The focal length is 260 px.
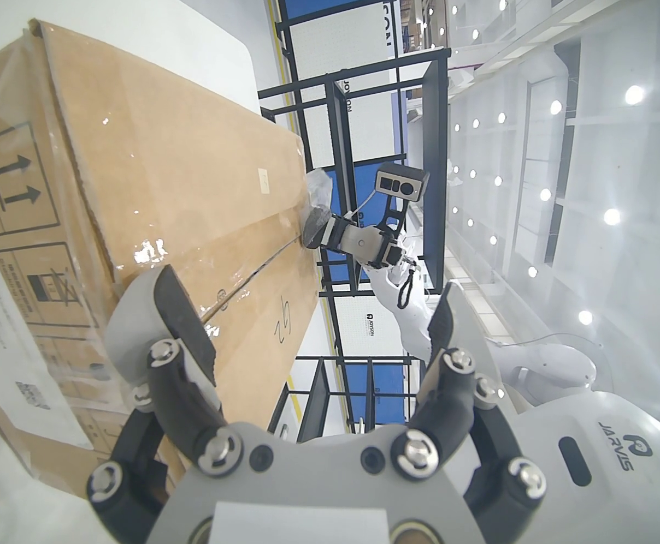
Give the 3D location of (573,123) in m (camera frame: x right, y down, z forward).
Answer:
(3.963, -2.415, 4.106)

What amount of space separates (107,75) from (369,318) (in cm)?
337.4

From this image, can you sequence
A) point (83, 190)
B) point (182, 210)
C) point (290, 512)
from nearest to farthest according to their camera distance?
point (290, 512) < point (83, 190) < point (182, 210)

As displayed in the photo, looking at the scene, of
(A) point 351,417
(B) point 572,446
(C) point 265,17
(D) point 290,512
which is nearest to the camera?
(D) point 290,512

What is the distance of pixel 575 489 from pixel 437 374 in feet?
1.43

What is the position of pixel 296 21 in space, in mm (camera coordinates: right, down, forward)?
(-308, -2343, 2327)

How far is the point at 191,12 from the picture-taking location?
0.36 meters

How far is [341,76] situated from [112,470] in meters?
0.97

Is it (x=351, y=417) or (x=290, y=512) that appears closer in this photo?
(x=290, y=512)

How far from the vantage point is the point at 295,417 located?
219.0cm

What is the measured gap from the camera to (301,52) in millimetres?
2443

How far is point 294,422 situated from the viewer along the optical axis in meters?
2.13

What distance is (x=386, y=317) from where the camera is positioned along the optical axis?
10.838ft

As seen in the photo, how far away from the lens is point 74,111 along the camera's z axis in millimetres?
71

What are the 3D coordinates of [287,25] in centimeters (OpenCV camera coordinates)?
(-39.8, -232.2, 234.8)

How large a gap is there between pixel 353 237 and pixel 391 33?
114.70 inches

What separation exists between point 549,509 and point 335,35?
10.630ft

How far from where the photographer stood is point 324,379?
1.77 m

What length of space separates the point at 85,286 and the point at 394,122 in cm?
304.2

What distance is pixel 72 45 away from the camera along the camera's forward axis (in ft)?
0.23

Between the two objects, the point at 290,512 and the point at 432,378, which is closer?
the point at 290,512

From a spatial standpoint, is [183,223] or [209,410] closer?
[209,410]

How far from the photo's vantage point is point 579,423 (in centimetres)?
35.7
